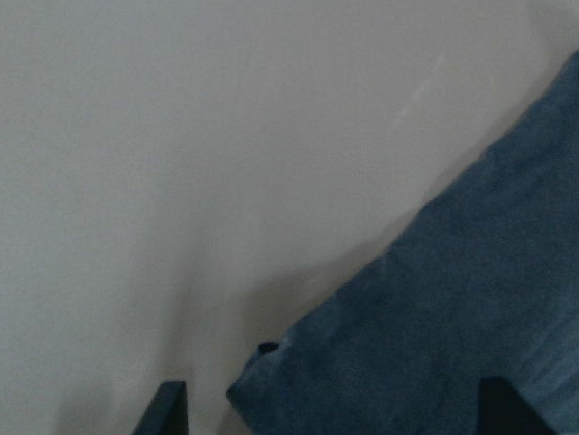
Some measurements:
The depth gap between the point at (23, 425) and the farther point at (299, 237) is 1.6 inches.
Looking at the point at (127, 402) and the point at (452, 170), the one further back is the point at (452, 170).
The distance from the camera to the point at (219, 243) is 7.6 inches.
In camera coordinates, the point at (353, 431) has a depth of 8.1 inches.
